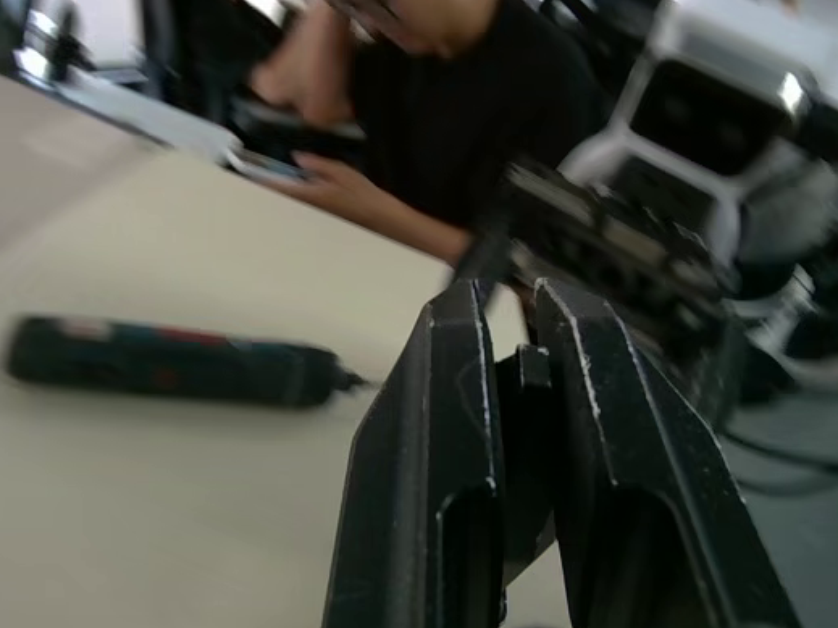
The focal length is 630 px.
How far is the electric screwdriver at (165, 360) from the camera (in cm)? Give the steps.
Actual span ≈ 19.0 cm
Opposite edges: (8, 345), (363, 381)
Span in the image = √((363 - 8)² + (381 - 345)²) = 357 px
Distance = focal length × actual span / span in the image = 630 × 19.0 / 357 = 33.5 cm
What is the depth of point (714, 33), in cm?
15.9
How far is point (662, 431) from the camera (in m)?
0.063
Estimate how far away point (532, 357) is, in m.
0.078
